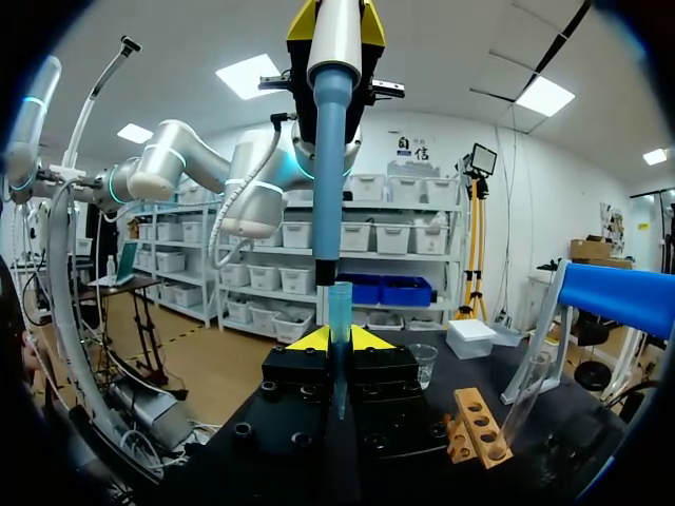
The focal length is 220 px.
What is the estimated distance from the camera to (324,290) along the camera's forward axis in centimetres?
187.7

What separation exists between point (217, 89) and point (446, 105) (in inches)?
101.67

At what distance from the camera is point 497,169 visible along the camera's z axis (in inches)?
81.49

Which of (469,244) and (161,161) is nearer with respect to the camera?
(161,161)

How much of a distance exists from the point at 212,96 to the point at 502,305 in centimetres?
419.5

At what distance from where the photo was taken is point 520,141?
2004 mm

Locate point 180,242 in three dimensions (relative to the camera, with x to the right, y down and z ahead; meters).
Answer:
(-1.928, -0.037, 2.154)

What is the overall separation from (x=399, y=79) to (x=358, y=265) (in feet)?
6.560

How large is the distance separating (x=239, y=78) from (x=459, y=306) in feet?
9.795

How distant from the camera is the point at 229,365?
1470mm

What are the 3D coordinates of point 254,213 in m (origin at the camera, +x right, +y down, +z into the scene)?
(-0.127, -0.047, 0.304)

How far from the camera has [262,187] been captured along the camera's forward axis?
1.015 feet

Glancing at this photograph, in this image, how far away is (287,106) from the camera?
2.267 metres

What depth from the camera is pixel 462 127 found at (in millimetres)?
2140

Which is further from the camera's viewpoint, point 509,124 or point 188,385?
point 509,124

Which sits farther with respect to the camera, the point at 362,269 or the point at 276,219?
the point at 362,269

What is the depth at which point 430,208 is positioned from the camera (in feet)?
5.605
